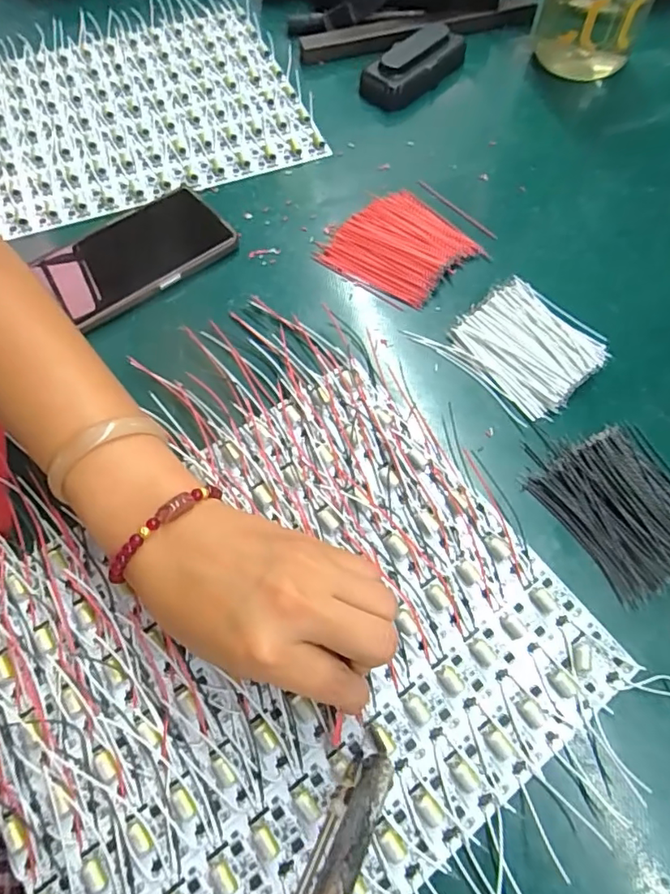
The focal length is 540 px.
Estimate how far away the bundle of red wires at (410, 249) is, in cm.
41.1
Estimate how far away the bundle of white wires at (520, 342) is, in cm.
36.6
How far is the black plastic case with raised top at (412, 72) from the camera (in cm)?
50.0
